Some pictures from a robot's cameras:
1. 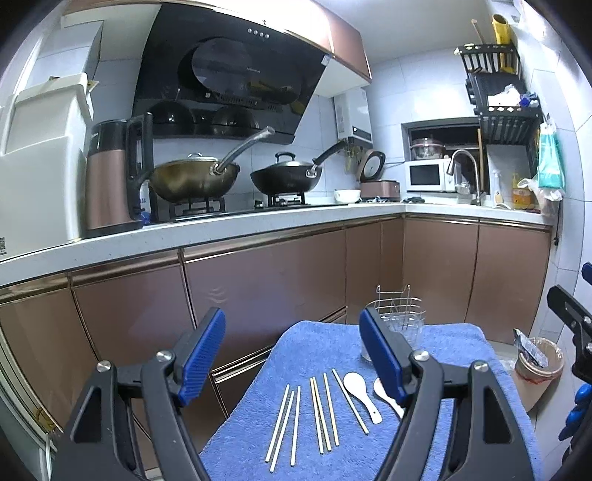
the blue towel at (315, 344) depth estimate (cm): 55.6
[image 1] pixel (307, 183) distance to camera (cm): 89.4
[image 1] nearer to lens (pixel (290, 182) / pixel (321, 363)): pixel (321, 363)
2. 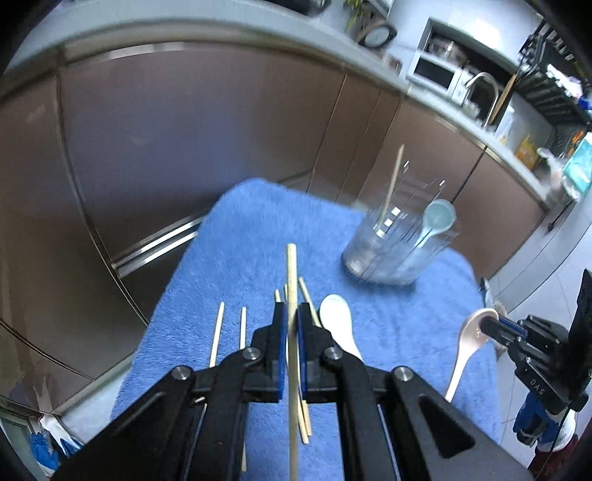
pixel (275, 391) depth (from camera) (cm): 6.0
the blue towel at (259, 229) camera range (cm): 35.8
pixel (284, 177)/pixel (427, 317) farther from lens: pixel (284, 177)
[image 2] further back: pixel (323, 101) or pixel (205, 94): pixel (323, 101)
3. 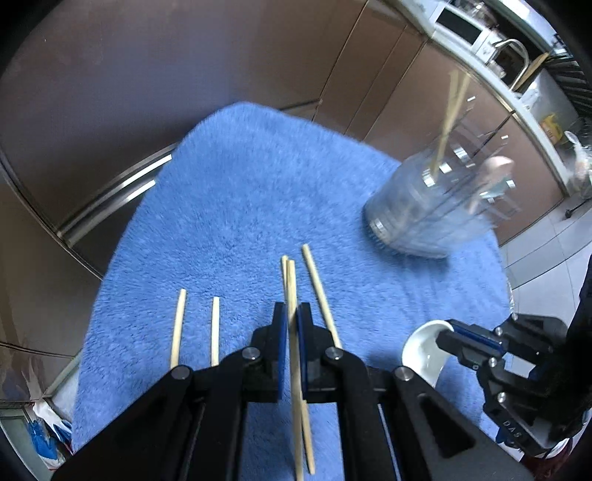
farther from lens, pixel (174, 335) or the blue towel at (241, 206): blue towel at (241, 206)
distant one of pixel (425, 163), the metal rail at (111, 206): metal rail at (111, 206)
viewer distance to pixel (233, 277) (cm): 17.1
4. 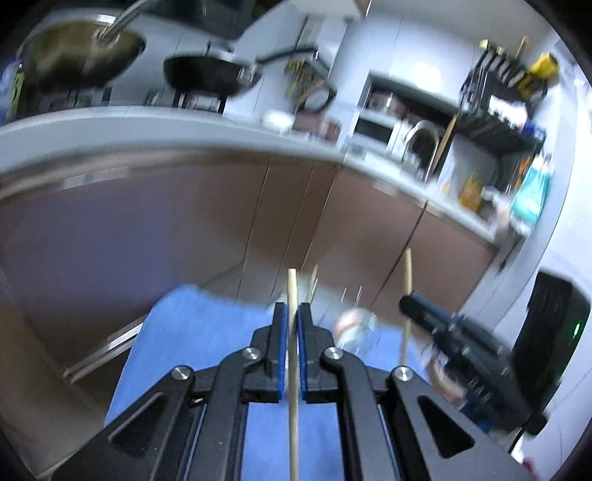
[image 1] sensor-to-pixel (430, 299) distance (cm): 111.5
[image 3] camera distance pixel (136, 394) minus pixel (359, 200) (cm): -14.2
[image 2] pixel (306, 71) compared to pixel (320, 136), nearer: pixel (306, 71)
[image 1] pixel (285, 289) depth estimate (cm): 63.2
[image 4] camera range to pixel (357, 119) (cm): 133.7
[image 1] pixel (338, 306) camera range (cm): 81.9
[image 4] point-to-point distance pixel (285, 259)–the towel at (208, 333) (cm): 63.3
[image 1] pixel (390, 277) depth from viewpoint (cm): 112.4
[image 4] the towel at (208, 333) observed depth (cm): 36.7
